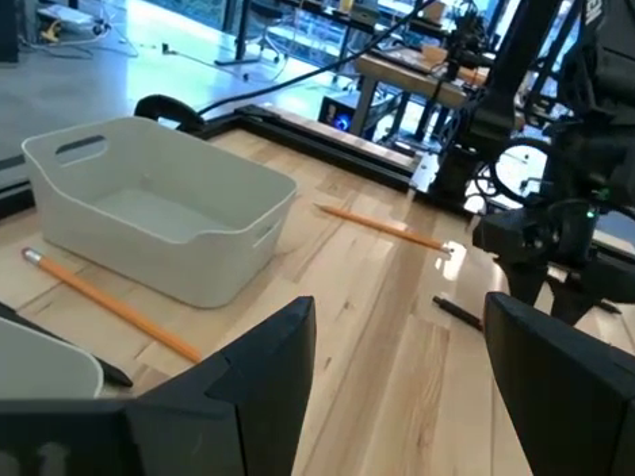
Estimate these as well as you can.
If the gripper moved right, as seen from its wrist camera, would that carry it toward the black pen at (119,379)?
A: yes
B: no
B

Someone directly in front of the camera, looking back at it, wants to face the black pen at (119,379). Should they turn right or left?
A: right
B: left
A

